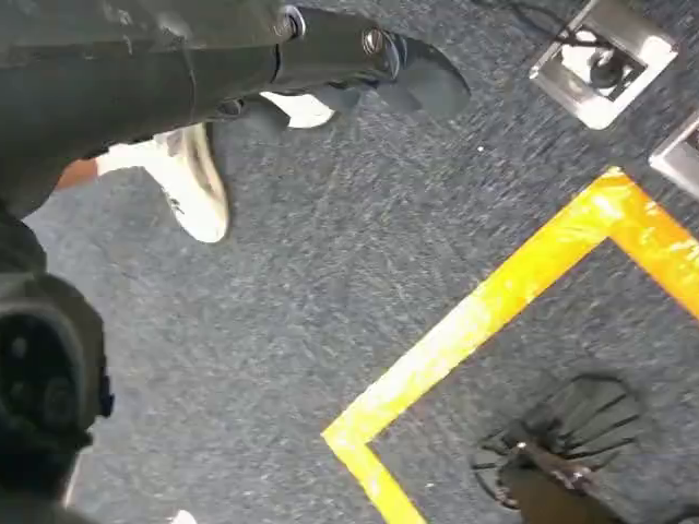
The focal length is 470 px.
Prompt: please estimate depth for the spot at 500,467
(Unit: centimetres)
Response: About 62.7 cm

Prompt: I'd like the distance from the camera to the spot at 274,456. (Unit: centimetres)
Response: About 85.7 cm

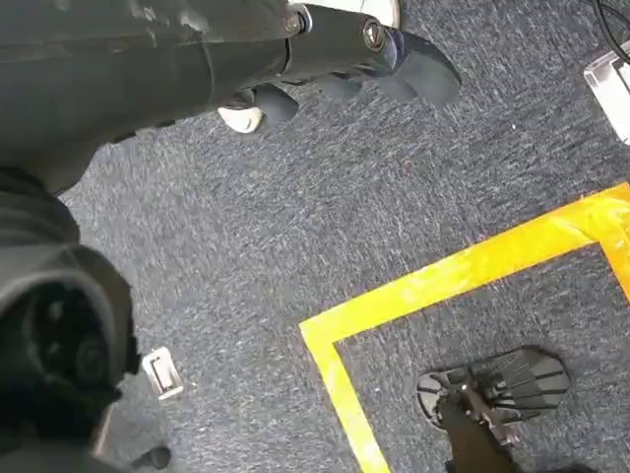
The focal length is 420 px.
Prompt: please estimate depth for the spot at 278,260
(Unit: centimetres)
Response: About 84.2 cm

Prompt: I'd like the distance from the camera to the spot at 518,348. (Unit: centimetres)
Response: About 59.7 cm

